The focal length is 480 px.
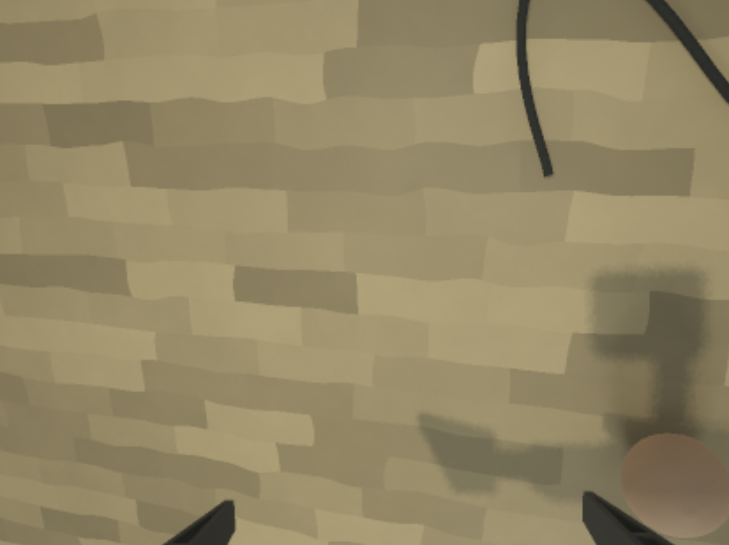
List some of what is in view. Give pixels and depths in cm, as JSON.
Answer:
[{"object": "ball", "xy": [676, 485], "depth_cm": 22.7}]

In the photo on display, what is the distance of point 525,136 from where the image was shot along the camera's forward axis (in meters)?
0.272

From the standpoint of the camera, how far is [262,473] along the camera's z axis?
375 mm

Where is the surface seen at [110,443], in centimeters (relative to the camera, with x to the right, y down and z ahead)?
(-21.6, 14.9, 41.9)

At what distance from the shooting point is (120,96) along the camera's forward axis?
1.152ft

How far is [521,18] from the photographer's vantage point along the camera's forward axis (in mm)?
259

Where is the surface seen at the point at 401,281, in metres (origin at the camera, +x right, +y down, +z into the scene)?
(0.026, 0.007, 0.311)

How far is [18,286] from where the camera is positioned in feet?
1.363

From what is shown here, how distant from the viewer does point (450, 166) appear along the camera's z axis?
0.288 m

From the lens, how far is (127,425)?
0.409 metres

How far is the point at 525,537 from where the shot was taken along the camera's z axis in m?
0.314
